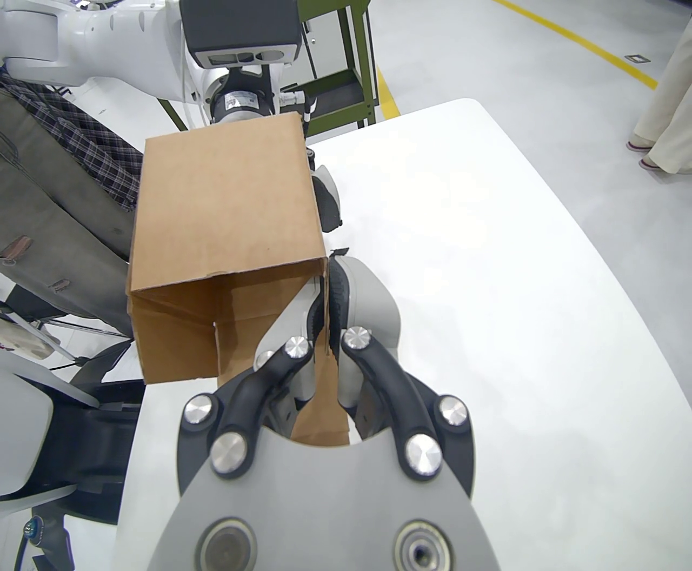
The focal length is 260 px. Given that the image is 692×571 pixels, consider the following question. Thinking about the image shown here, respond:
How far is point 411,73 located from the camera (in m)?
1.654

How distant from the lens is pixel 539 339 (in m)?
0.255

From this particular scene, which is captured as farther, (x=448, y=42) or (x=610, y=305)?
(x=448, y=42)

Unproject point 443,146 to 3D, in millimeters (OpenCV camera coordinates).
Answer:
(176, -209, 433)

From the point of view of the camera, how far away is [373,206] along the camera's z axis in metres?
0.408

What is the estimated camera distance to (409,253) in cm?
34.9

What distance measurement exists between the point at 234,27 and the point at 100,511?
899mm

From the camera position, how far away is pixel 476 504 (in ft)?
0.668

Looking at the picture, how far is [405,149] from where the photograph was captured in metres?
0.457

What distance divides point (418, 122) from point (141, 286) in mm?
530

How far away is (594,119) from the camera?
109.2 cm

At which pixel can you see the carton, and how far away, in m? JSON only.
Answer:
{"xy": [216, 204], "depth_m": 0.116}

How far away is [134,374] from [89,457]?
204 millimetres

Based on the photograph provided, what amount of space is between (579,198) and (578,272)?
954 mm

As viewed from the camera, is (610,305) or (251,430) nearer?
(251,430)

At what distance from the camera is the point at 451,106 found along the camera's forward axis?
0.483 metres

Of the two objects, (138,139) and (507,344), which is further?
(138,139)

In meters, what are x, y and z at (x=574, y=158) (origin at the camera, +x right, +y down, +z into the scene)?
(0.998, -0.469, 1.019)
